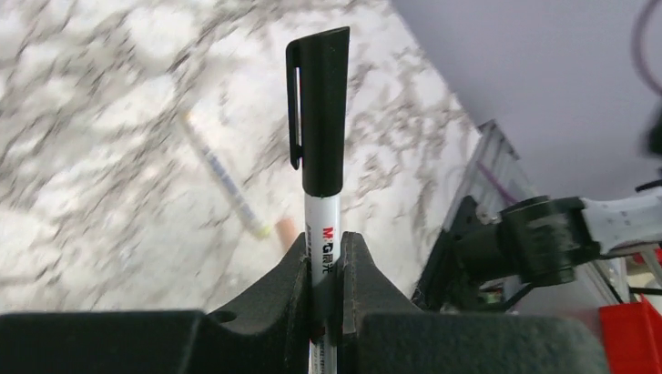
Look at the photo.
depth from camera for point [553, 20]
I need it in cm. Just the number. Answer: 55.2
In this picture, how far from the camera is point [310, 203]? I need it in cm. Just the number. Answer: 10.4
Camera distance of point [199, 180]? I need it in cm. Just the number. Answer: 29.8
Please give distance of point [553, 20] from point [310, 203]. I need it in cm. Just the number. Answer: 60.5
